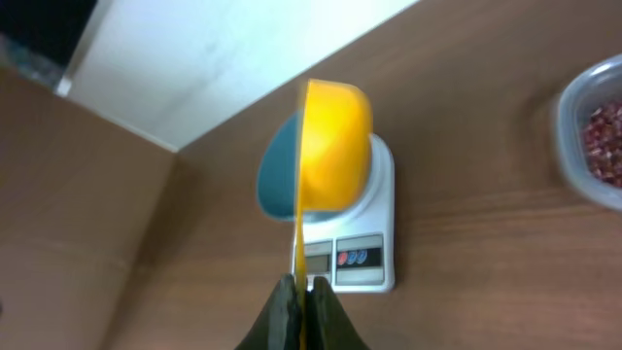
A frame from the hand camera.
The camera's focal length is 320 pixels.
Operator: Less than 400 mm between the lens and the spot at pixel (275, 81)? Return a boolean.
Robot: false
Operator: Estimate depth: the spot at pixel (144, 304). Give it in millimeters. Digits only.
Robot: 768
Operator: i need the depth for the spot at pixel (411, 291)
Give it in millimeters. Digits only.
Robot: 330
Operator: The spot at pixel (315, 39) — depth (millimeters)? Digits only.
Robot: 646
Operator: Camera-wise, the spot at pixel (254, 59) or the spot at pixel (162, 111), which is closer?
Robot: spot at pixel (254, 59)
